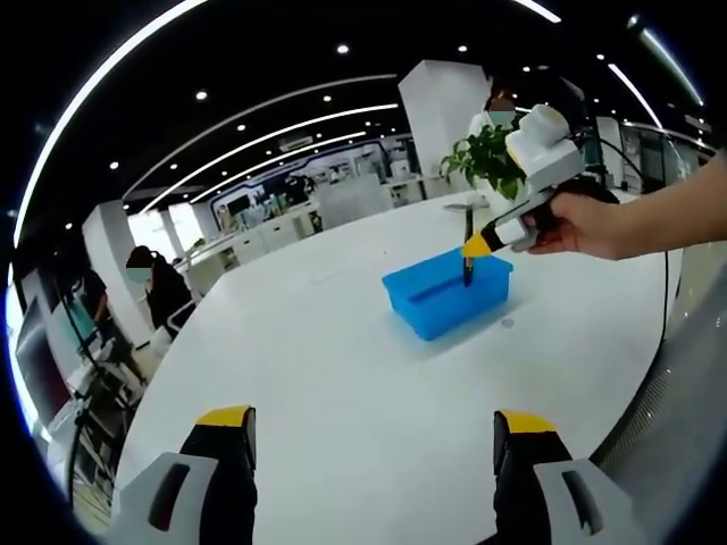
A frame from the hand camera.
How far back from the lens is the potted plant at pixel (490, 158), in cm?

57.7 cm

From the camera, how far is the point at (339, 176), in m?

4.639 m

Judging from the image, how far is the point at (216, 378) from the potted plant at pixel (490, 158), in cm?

86.9 cm

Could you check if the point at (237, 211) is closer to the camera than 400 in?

Yes

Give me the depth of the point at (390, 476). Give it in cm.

16.6 cm

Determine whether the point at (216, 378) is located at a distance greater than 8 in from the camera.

Yes

